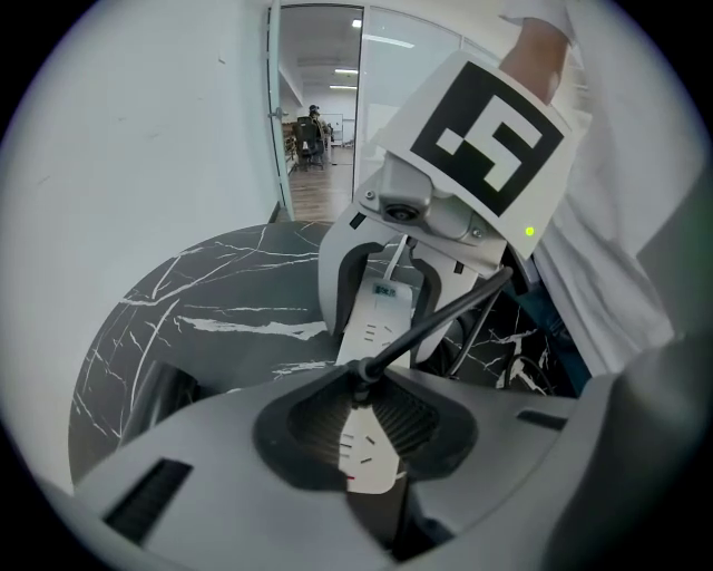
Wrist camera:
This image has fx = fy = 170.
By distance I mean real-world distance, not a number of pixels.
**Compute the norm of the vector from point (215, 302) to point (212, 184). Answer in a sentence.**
Point (215, 302) and point (212, 184) are 80.0 cm apart.

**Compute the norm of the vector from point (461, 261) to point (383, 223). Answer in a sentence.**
Point (461, 261) and point (383, 223) are 6.3 cm apart.

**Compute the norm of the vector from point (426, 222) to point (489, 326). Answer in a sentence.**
Point (426, 222) and point (489, 326) are 16.5 cm apart.

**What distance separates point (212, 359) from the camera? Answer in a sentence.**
The camera is separated from point (212, 359) by 12.9 cm.

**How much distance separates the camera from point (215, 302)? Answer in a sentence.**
In this image, the depth of point (215, 302) is roughly 17.2 cm.

